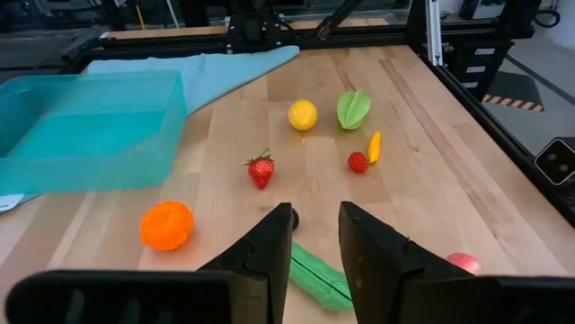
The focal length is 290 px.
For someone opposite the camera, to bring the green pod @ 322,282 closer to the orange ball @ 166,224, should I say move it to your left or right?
right
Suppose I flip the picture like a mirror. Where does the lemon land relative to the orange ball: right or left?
left
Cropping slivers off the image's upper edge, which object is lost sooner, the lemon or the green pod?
the lemon
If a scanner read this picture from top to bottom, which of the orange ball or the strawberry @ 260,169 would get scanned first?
the strawberry
